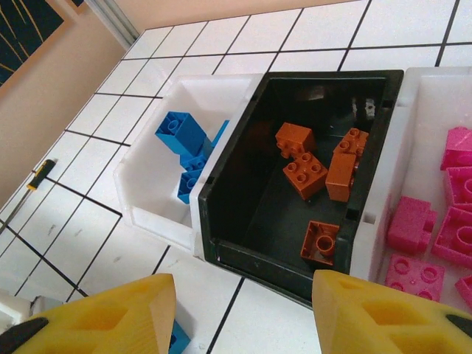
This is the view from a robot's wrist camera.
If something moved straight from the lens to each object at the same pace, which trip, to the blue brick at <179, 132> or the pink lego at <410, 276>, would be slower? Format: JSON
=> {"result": "the blue brick"}
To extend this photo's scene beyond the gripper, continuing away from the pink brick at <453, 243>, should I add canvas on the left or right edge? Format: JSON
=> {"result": "left"}
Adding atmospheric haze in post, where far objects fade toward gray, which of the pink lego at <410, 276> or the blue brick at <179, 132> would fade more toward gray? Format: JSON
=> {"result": "the blue brick"}
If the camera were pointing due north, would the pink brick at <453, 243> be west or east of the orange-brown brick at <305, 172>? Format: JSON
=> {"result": "east"}
